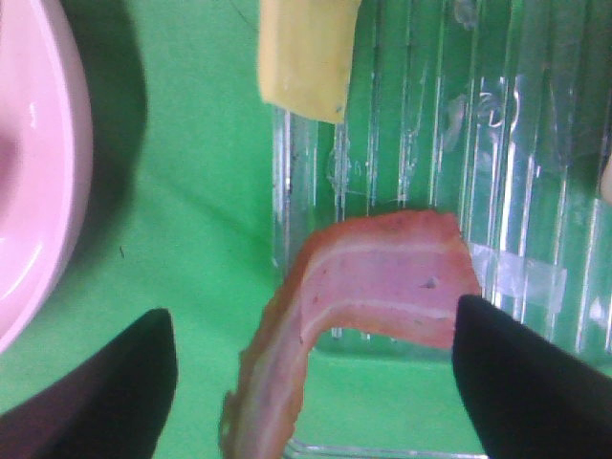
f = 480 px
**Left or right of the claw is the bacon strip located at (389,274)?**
Right.

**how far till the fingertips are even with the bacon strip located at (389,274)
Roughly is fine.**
2 inches.

